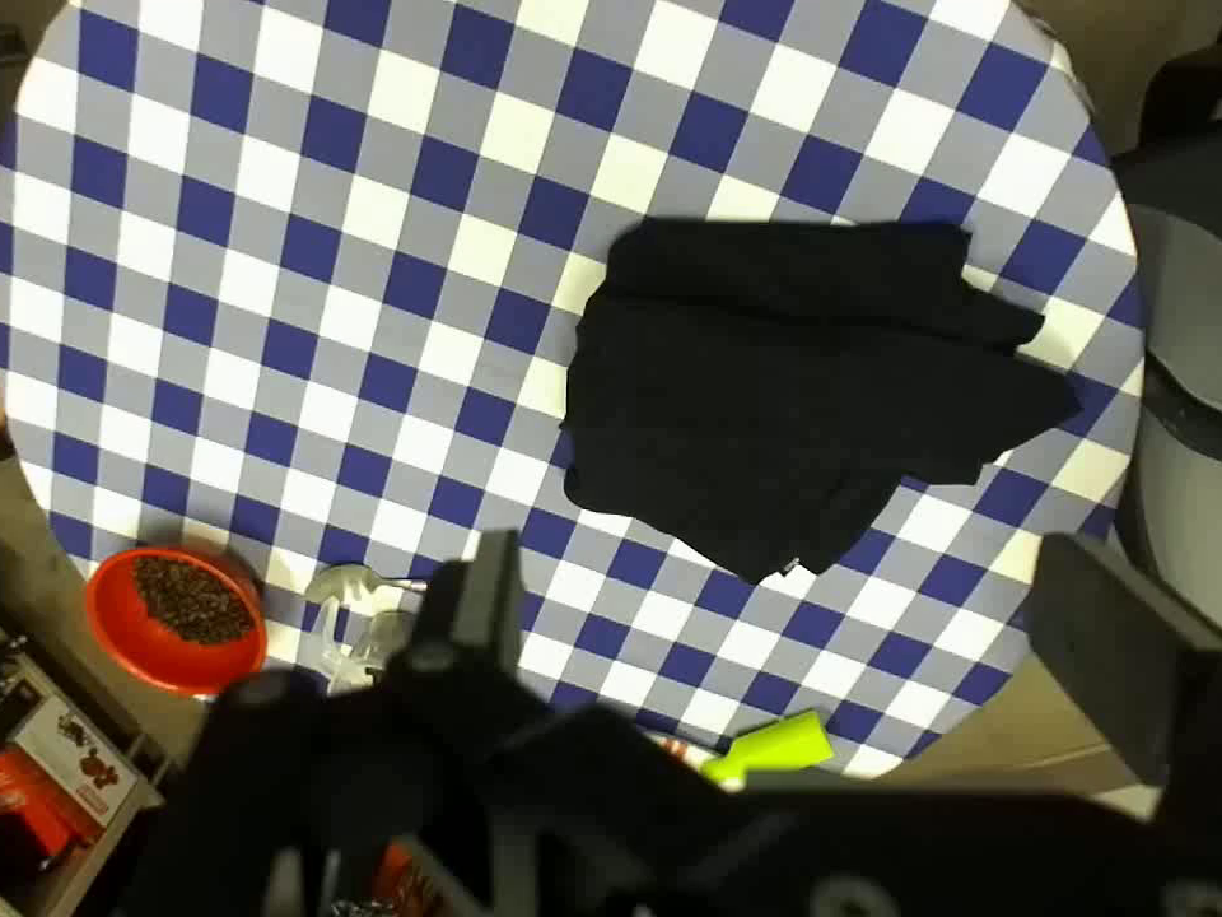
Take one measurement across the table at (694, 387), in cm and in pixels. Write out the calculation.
True size ≈ 91.7 cm
Opposite edges: (5, 387), (1139, 387)
Apparent size = 1139 − 5 = 1134 px
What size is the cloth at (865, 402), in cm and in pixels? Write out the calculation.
True size ≈ 37.8 cm
Opposite edges: (566, 399), (1080, 405)
Apparent size = √((1080 − 566)² + (405 − 399)²) = 514 px
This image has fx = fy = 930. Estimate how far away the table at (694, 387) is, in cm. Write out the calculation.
Distance from the camera = focal length × true size ÷ apparent size = 930 × 91.7 ÷ 1134 = 75.2 cm
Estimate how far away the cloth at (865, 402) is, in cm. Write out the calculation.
Distance from the camera = focal length × true size ÷ apparent size = 930 × 37.8 ÷ 514 = 68.4 cm
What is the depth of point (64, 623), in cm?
207.9
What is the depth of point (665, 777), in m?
0.088
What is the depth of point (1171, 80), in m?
0.915
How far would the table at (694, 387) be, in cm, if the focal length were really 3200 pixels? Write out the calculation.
Distance from the camera = focal length × true size ÷ apparent size = 3200 × 91.7 ÷ 1134 = 258.8 cm
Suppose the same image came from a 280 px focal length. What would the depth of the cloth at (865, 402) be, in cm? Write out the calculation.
Distance from the camera = focal length × true size ÷ apparent size = 280 × 37.8 ÷ 514 = 20.6 cm
